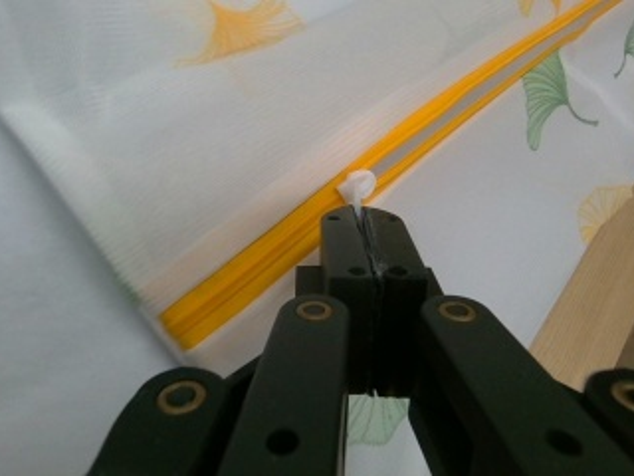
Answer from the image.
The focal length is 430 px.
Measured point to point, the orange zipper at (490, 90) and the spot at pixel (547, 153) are 4.7 cm apart.
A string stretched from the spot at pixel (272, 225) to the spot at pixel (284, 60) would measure 6.4 cm.
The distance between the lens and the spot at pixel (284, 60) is 15.2 cm.
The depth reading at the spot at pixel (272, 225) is 12.7 cm.
